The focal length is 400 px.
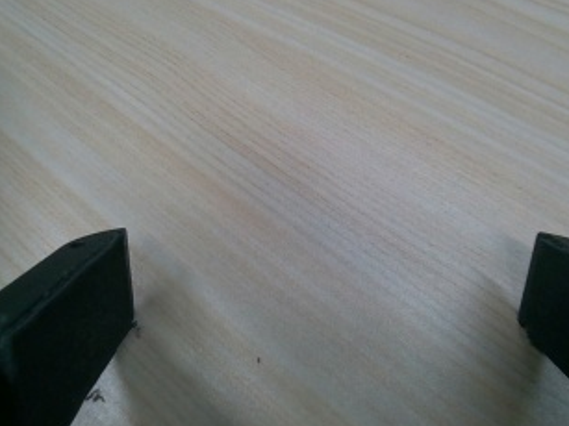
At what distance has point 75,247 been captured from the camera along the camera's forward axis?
7.6cm

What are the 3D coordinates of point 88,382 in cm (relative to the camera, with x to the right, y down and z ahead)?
(-3.5, 3.0, 7.1)

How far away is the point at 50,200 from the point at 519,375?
0.443 ft

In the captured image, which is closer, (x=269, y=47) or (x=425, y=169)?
(x=425, y=169)

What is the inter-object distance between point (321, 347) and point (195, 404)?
0.03 meters

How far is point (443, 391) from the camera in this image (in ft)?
0.32

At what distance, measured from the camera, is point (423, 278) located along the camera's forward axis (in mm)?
108

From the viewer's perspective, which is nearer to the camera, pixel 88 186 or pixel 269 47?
pixel 88 186

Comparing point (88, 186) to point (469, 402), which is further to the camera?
point (88, 186)

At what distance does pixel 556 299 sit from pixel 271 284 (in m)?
0.06

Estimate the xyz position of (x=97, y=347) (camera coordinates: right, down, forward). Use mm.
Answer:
(-34, 25, 74)

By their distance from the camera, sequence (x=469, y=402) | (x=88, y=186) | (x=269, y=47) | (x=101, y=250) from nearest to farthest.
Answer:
1. (x=101, y=250)
2. (x=469, y=402)
3. (x=88, y=186)
4. (x=269, y=47)

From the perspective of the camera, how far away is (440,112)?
0.429 ft

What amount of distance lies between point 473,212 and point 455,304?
2.9cm

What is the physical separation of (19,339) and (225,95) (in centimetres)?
10.0

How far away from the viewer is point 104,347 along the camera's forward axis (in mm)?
76

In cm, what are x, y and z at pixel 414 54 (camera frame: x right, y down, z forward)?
(4.6, -5.6, 14.1)

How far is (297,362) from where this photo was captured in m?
0.10

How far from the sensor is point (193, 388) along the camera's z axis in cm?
9.6

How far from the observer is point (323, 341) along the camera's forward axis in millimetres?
101

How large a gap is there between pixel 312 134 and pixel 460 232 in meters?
0.05

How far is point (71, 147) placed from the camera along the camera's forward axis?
126 mm

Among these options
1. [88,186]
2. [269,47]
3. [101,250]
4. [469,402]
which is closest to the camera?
[101,250]
